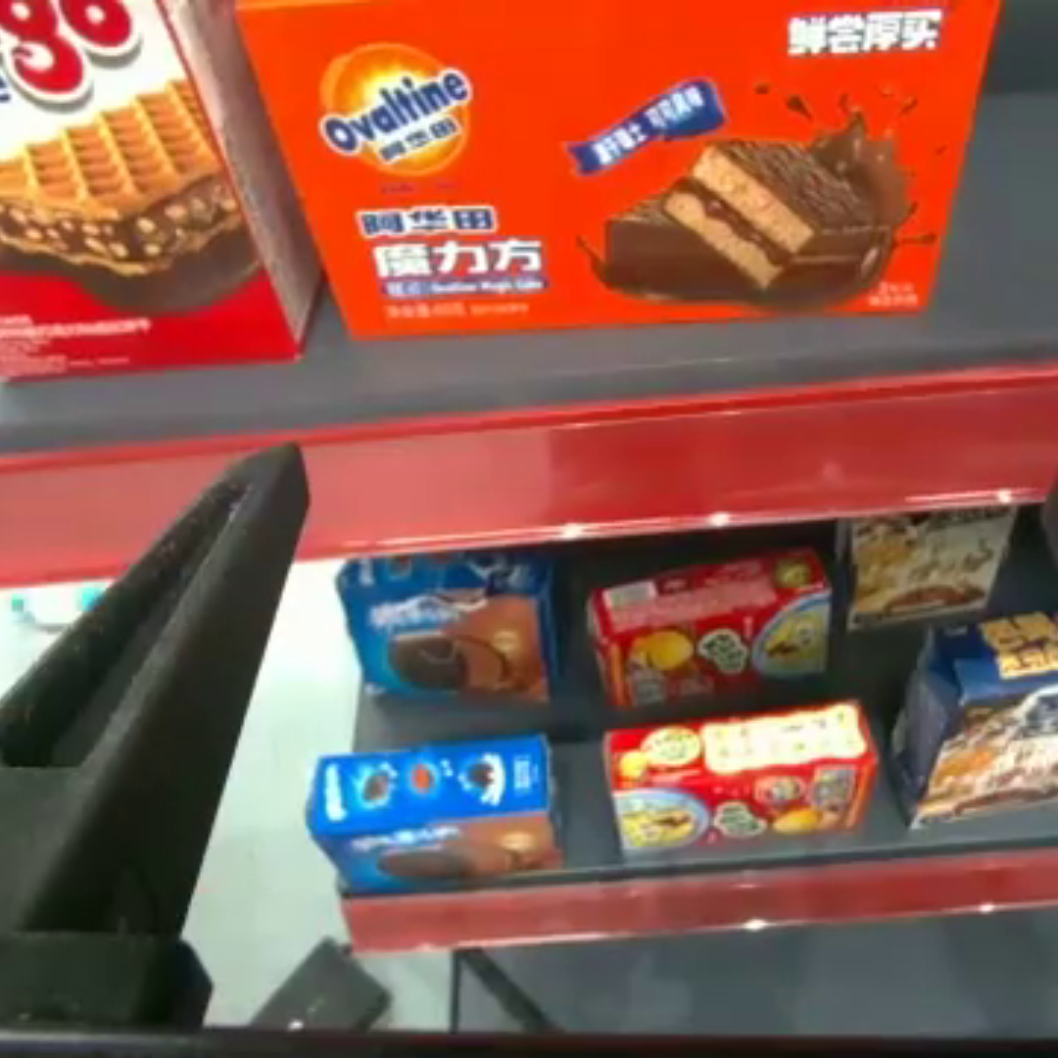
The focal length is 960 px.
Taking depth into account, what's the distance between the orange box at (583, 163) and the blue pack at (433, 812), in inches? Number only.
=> 13.4
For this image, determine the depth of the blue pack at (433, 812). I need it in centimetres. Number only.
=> 46.9
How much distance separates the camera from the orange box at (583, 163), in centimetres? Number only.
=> 22.1
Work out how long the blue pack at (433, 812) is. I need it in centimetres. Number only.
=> 12.1
